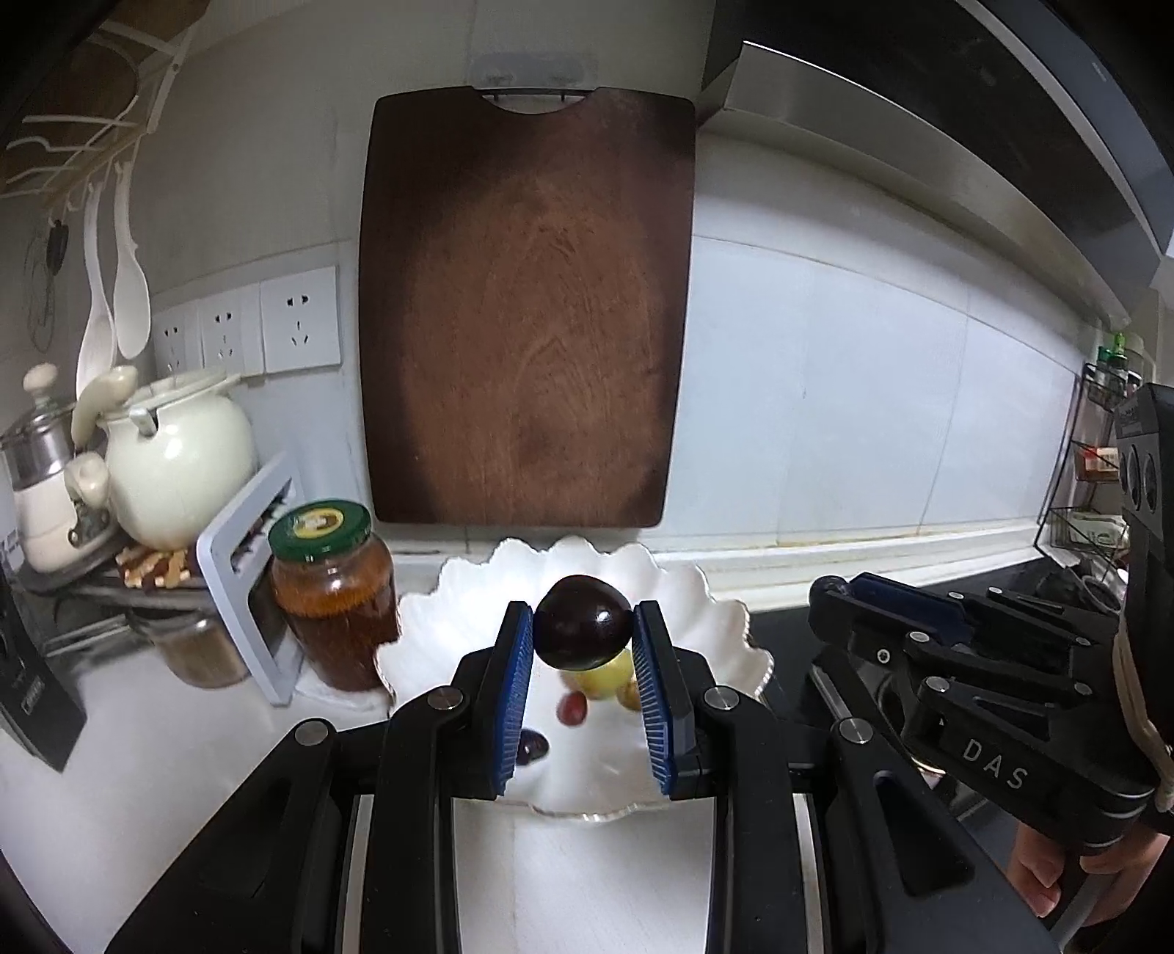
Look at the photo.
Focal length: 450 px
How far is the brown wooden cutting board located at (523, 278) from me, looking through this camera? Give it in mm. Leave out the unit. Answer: 316
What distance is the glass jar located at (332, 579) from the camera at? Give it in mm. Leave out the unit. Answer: 279
